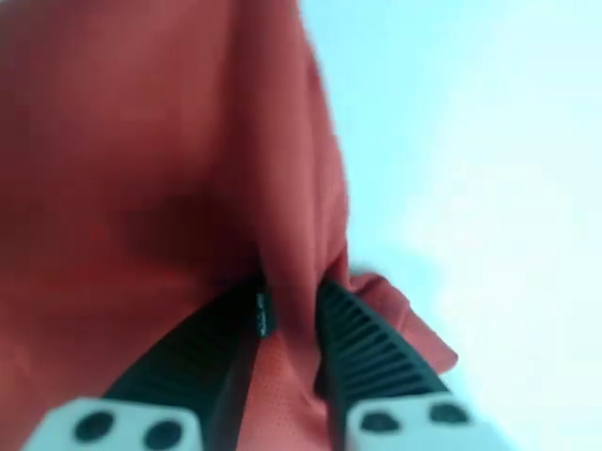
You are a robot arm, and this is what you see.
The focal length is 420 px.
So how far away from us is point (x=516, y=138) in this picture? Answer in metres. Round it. 0.12 m.
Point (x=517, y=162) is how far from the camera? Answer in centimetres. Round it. 12 cm.
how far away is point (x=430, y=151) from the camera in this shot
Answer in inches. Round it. 5 in.
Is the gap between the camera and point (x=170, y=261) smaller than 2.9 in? Nope.
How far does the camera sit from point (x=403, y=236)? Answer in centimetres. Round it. 13 cm.
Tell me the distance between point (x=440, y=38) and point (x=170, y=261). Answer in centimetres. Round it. 10 cm.
